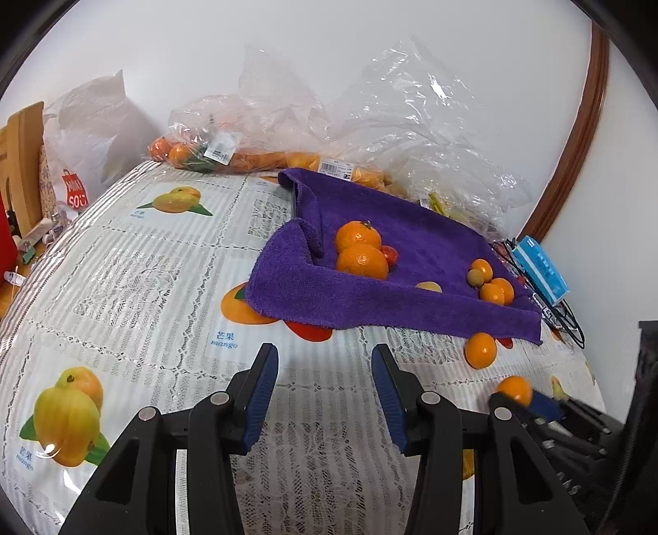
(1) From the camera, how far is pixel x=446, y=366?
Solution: The depth is 19.0 centimeters.
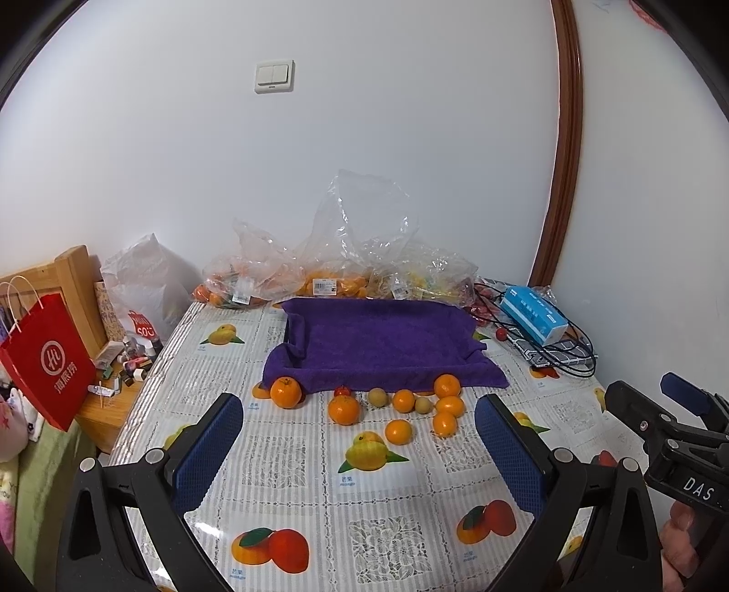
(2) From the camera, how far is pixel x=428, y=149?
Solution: The depth is 57.4 centimeters.
